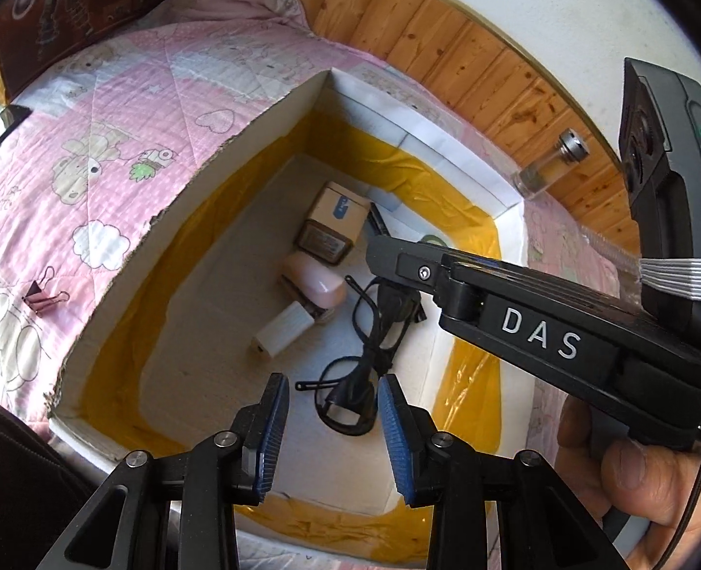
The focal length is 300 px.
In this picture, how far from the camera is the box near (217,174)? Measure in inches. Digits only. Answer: 6
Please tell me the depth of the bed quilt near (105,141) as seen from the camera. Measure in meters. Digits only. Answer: 0.23
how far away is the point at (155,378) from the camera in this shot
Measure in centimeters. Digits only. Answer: 18
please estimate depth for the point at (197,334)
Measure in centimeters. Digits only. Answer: 20
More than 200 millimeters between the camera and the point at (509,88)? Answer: Yes.
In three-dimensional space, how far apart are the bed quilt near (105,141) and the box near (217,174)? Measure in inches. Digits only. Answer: 9
